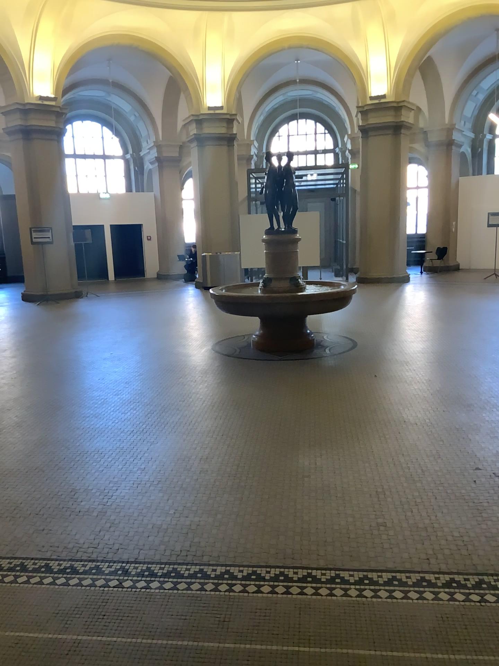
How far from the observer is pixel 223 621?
7.19 ft

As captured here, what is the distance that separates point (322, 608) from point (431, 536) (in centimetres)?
78

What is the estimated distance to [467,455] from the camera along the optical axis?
366 centimetres

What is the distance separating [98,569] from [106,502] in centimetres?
68

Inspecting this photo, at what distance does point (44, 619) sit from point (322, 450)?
2141 mm

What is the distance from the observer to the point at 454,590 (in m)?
2.32

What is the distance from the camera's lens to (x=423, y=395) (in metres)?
4.93

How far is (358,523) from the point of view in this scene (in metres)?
2.89

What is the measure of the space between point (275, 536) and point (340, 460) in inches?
40.4

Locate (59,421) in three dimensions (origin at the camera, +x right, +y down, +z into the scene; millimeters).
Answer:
(-1568, 796, 4586)

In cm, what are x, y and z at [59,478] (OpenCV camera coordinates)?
(-121, 98, 354)

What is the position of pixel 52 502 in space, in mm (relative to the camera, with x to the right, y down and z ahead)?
(-1152, 1034, 3236)

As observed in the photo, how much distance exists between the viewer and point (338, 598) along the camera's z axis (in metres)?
2.31

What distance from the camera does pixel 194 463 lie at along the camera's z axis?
3721mm

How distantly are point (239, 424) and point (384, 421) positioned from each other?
3.79ft

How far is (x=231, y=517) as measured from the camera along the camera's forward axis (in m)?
2.99

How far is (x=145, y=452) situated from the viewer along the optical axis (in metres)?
3.91
